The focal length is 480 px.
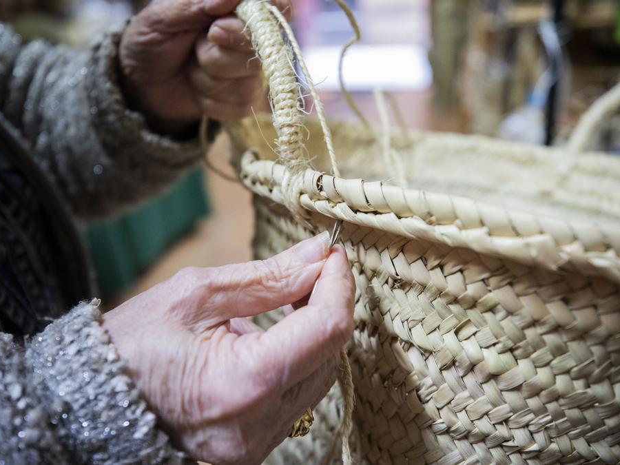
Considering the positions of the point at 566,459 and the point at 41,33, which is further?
the point at 41,33

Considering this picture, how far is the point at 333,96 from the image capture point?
2.62 metres

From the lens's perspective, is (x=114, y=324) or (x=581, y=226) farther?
(x=114, y=324)

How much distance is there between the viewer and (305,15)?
3.67m

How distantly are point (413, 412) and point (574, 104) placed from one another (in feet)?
3.83

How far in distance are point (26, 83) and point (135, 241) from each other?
0.93 m

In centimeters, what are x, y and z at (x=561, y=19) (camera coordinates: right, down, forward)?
(44, -37, 84)

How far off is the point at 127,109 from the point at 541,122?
93 cm

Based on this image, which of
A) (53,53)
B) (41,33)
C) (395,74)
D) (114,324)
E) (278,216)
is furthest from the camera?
(395,74)

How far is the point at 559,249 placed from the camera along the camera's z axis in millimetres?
246

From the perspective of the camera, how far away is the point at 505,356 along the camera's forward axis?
0.29 metres

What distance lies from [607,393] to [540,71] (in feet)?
6.06

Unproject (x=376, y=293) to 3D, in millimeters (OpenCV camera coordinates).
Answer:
(48, 44, 348)

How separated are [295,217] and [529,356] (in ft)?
0.60

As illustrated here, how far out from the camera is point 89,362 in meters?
0.27

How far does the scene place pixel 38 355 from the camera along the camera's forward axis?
289mm

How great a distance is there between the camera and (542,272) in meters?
0.27

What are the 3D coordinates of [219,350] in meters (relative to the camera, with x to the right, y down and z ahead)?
(-0.05, 0.07, 0.28)

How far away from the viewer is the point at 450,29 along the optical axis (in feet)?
8.02

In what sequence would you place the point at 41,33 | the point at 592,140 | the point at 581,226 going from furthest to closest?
the point at 41,33, the point at 592,140, the point at 581,226

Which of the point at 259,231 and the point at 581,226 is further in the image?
the point at 259,231

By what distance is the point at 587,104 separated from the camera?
121 centimetres

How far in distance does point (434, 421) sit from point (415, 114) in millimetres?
2124
